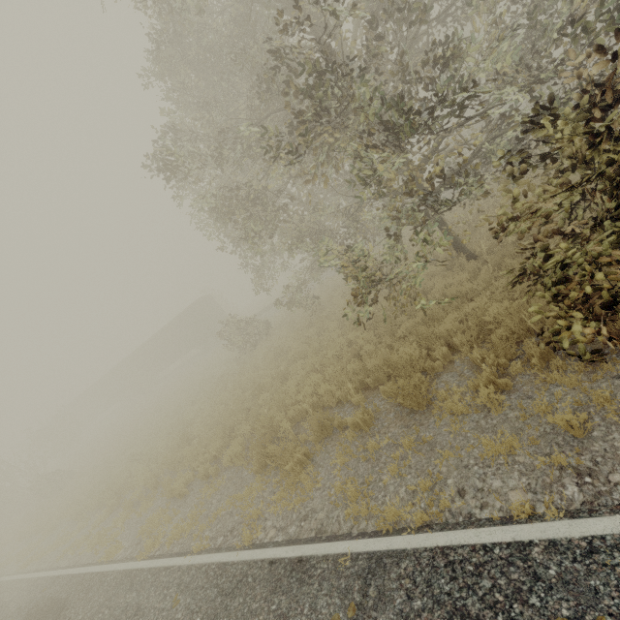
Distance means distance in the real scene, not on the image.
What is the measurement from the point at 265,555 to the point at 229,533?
5.51 feet

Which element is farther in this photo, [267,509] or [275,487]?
[275,487]

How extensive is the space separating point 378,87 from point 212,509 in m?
9.24

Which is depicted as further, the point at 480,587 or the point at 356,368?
the point at 356,368

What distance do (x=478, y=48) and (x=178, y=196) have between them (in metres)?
8.88

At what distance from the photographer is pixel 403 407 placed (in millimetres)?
6164

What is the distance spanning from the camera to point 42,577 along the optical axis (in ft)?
33.8

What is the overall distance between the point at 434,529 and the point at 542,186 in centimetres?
453

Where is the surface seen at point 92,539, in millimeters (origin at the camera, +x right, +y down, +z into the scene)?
(-7597, 8003, 10828)

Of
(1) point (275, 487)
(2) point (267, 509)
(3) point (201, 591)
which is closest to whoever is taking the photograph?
(3) point (201, 591)

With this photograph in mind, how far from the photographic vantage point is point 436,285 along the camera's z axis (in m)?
9.43

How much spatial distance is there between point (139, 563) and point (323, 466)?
5150mm

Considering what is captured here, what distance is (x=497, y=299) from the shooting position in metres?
7.07

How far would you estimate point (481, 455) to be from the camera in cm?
420

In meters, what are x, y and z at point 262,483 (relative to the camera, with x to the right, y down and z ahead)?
(-1.06, 3.86, 6.88)

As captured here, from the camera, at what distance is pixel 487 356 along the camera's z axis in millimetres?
5531

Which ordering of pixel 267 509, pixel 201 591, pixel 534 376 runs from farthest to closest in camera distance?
pixel 267 509
pixel 201 591
pixel 534 376

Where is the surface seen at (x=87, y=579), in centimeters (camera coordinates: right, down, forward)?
(-584, 708, 814)

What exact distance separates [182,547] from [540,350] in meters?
8.17

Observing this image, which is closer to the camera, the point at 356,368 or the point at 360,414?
the point at 360,414

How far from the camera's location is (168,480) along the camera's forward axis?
31.8ft

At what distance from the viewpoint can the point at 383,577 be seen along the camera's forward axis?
11.7ft

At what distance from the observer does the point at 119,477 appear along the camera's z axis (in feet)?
46.3
